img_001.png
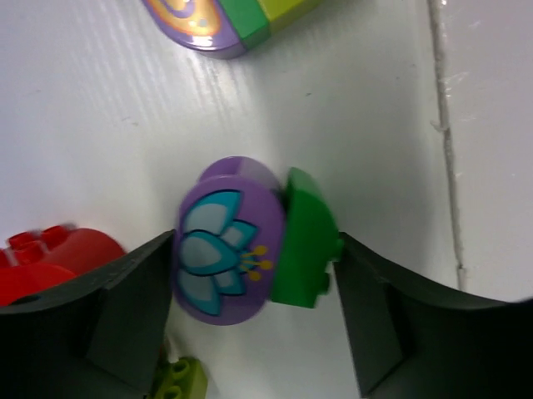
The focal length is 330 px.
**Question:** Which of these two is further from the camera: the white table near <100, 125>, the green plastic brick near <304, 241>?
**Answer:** white table

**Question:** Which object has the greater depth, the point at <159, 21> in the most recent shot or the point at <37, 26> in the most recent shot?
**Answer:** point at <37, 26> in the most recent shot

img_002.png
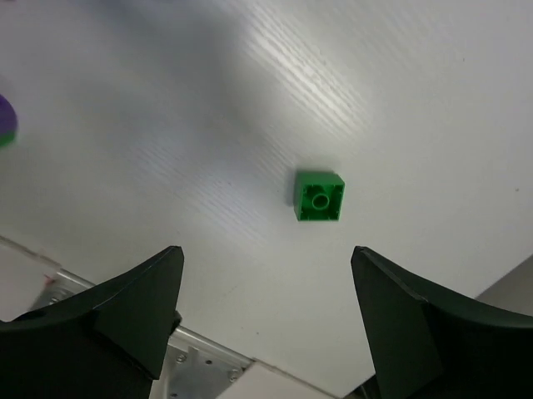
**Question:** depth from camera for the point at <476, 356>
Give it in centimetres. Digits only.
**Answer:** 6.1

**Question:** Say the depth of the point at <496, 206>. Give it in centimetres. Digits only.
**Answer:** 28.8

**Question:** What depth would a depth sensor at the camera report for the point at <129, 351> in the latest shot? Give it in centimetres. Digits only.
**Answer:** 9.1

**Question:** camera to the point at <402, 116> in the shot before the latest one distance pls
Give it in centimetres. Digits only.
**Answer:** 13.2

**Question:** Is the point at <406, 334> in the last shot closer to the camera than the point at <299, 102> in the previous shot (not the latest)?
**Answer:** Yes.

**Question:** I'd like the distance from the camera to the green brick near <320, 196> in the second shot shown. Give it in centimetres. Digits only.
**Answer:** 24.5

